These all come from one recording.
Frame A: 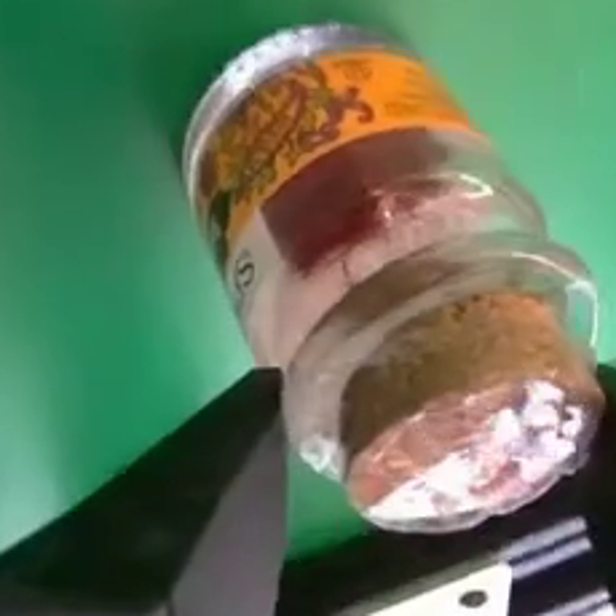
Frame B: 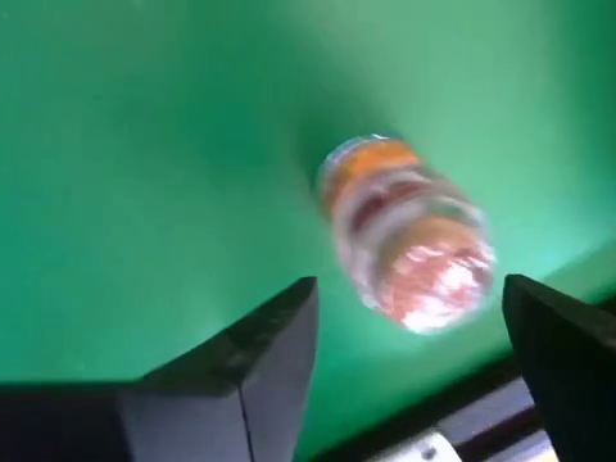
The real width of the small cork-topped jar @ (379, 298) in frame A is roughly 4.0 centimetres.
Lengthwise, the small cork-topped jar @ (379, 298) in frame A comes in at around 6.9 centimetres.
